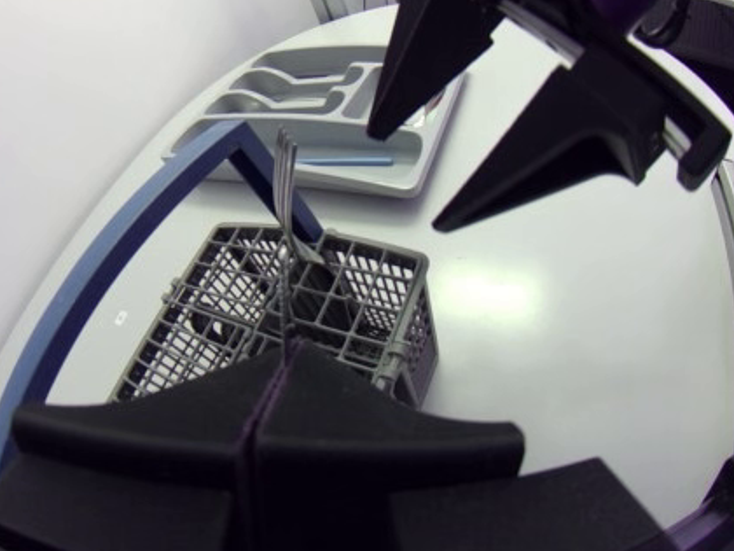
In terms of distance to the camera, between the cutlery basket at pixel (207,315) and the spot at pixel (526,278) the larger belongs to the spot at pixel (526,278).
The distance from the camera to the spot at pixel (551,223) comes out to 33 centimeters.
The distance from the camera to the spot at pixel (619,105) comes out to 9 centimeters.
